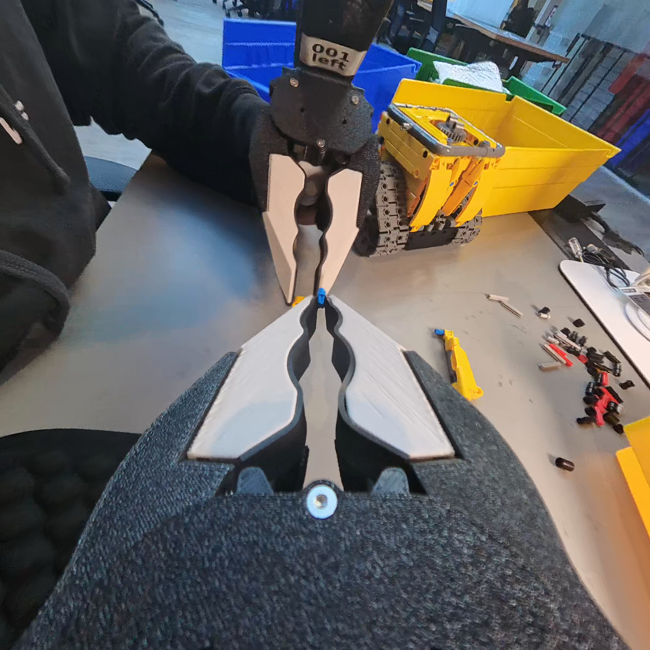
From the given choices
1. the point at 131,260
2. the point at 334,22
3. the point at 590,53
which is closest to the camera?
the point at 334,22

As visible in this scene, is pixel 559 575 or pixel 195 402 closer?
pixel 559 575

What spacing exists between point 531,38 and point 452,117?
6.637m

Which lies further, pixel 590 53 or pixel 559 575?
pixel 590 53

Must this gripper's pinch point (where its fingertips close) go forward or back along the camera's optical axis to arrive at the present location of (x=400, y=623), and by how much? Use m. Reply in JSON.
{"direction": "back", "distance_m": 0.114}

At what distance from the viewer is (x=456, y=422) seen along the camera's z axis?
0.071 m

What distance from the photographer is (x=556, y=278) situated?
0.360m

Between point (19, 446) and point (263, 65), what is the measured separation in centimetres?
60.7

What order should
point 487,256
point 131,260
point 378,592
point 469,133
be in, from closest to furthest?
point 378,592, point 131,260, point 469,133, point 487,256

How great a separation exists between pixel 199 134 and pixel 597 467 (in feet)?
1.573

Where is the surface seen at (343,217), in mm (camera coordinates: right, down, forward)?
(13, -77, 195)

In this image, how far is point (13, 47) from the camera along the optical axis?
0.171 meters

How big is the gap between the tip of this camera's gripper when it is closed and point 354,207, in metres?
0.086

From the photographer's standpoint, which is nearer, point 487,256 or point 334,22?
point 334,22

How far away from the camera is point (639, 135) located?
3255 millimetres

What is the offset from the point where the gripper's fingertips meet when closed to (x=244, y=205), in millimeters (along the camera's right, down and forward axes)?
(-94, -126, 167)

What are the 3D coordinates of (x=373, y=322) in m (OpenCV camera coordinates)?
(0.045, -0.003, 0.251)

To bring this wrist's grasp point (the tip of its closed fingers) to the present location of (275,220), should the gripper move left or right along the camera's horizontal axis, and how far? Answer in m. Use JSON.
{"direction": "left", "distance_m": 0.033}

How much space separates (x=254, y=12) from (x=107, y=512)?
5.611m

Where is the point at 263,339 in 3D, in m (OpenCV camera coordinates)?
(-0.023, 0.005, 0.101)

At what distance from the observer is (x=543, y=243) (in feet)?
1.346

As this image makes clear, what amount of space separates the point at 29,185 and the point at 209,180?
0.183 metres

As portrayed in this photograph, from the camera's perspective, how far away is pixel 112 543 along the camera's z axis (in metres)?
0.049

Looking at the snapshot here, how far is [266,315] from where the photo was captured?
232mm

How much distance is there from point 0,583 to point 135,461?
0.117m

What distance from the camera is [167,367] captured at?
0.189 metres

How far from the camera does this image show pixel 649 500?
0.186 metres
